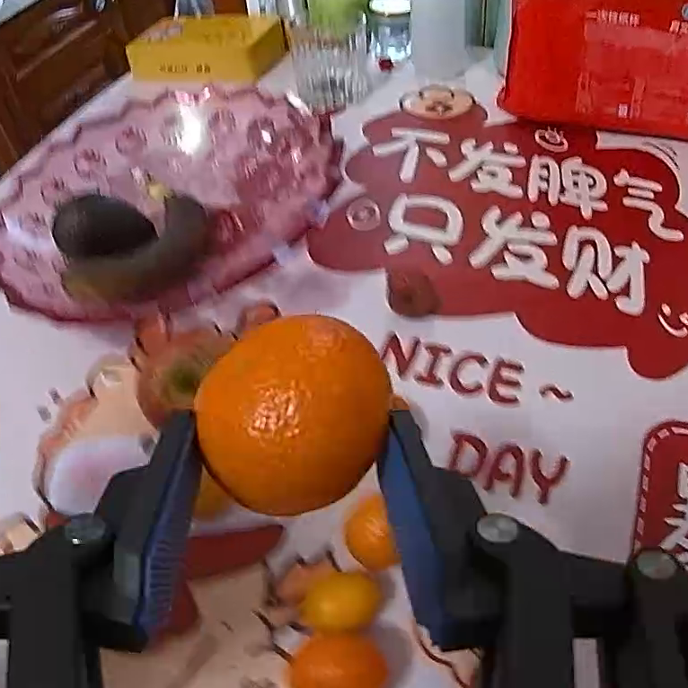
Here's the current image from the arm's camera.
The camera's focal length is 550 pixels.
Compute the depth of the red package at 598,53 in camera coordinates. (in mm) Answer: 416 mm.
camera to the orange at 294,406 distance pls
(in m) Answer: 0.106 m.
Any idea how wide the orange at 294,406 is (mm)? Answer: 43 mm.
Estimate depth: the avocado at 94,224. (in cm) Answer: 37.9 cm.
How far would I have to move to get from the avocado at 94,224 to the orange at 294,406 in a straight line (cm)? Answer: 31.5 cm.
